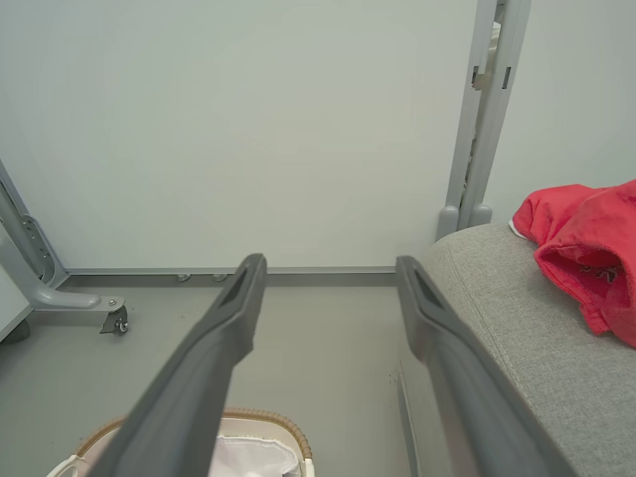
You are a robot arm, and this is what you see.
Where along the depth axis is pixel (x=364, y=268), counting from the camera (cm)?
approx. 79.1 cm

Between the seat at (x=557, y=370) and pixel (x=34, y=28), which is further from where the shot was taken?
pixel (x=34, y=28)

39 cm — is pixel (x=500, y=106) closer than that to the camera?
no

